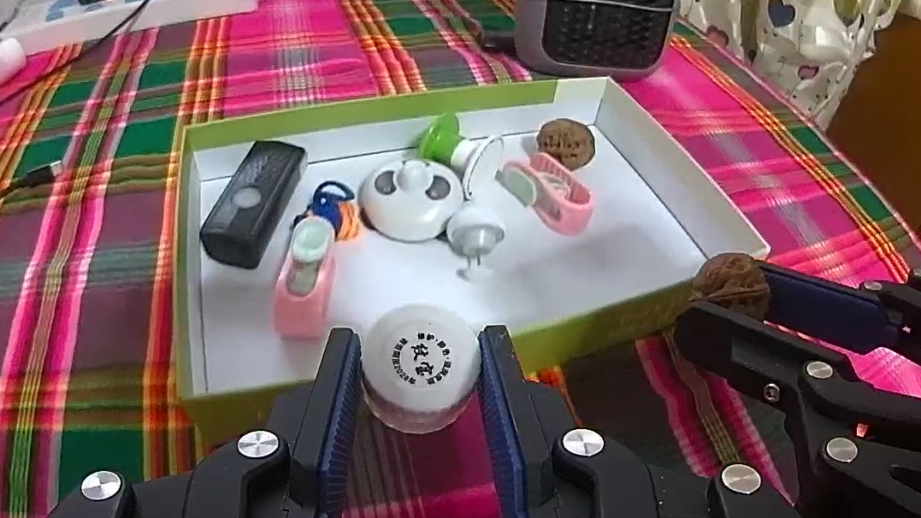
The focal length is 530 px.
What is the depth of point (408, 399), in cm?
10.5
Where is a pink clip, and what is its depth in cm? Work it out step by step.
Pixel: (543, 185)
Endpoints: (517, 161), (586, 224)
Apparent size = sqrt((586 - 517)**2 + (224 - 161)**2) = 93 px
Actual size ~ 4.6 cm
Depth = focal length * actual size / apparent size = 530 * 4.6 / 93 = 26.2 cm
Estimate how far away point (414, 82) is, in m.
0.341
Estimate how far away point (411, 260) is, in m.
0.229
